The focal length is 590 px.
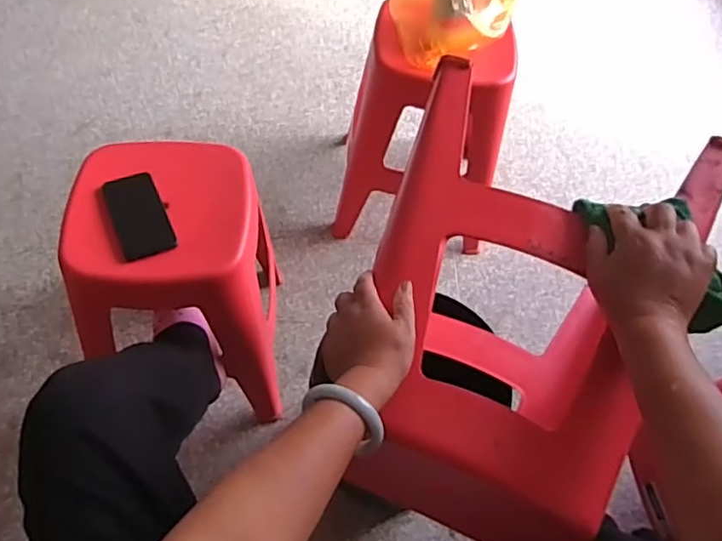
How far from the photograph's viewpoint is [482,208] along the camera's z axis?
2.183 feet

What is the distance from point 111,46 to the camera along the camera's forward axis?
174.5 cm

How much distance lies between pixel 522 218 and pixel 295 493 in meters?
0.395

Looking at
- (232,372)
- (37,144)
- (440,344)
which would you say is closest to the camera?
(440,344)

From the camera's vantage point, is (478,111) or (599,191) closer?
(478,111)

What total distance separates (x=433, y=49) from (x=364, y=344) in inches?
28.57

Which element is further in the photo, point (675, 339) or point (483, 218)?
point (483, 218)

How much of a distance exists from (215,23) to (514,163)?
1045 mm

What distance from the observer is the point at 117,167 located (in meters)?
0.925

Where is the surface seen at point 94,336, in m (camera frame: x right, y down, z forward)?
(-0.427, 0.106, 0.913)

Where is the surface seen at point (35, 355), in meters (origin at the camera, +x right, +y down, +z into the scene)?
(-0.705, 0.184, 1.224)

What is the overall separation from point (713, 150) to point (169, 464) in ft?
2.296

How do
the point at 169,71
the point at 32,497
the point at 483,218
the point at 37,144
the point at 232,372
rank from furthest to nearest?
the point at 169,71 → the point at 37,144 → the point at 232,372 → the point at 483,218 → the point at 32,497

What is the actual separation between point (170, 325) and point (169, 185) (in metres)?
0.233

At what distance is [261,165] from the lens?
1575 mm

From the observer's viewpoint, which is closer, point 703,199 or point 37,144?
point 703,199

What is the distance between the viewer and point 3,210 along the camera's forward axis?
4.559ft

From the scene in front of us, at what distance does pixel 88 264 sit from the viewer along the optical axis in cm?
81.1

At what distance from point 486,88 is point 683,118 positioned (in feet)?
3.796

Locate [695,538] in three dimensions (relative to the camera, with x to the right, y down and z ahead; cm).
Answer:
(21.3, 17.2, 39.7)

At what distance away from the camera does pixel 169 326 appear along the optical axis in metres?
0.963

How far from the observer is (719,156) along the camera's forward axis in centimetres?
70.9

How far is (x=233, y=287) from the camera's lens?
87.5cm
